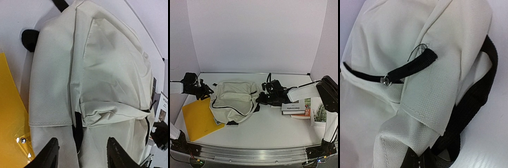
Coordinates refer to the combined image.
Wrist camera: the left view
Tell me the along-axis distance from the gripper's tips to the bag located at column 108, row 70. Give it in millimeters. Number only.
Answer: 133
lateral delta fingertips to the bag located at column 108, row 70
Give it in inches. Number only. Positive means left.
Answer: -1.6
